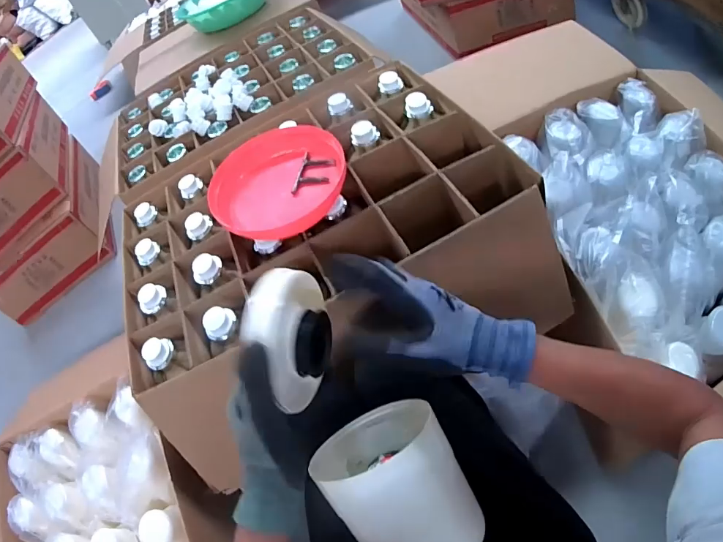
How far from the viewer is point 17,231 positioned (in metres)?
1.27

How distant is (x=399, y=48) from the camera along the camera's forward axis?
2054mm

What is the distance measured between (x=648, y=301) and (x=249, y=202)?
68.3cm

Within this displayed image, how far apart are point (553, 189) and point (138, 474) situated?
0.93m

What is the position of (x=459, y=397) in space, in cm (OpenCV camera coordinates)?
(11.0, 13.7, 47.1)

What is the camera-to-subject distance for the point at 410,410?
0.47 m

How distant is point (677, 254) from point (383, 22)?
6.260 feet

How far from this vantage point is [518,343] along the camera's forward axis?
33.3cm

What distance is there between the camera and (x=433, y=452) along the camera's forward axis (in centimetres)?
37.0

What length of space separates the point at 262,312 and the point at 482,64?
45.60 inches

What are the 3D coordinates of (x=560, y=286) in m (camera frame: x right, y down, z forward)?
(0.317, 0.026, 0.661)

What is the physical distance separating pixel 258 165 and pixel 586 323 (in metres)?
0.62

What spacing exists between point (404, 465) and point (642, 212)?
2.219 ft

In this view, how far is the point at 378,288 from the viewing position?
355 mm

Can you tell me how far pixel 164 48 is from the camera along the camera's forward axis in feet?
4.71

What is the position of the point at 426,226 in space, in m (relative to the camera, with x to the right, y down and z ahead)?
(0.104, -0.070, 0.708)

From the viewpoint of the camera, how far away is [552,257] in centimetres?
64.4

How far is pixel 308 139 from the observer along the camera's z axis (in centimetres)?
77.1
